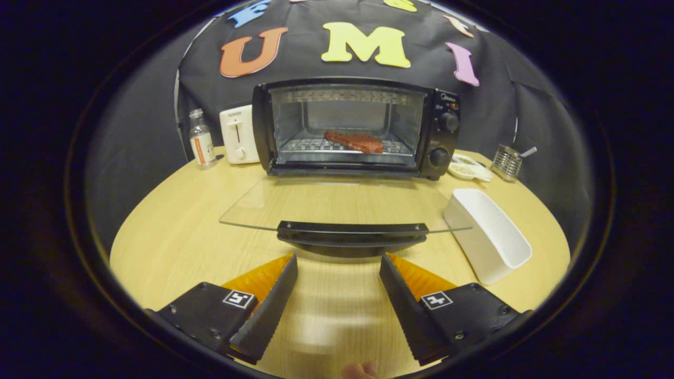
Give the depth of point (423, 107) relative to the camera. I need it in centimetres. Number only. 22.2
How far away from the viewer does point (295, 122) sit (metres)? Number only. 0.357
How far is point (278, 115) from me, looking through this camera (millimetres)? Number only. 254
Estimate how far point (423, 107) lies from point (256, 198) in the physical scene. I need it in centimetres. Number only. 32.3
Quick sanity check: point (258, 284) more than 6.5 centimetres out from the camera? Yes.
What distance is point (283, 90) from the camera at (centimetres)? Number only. 21.1
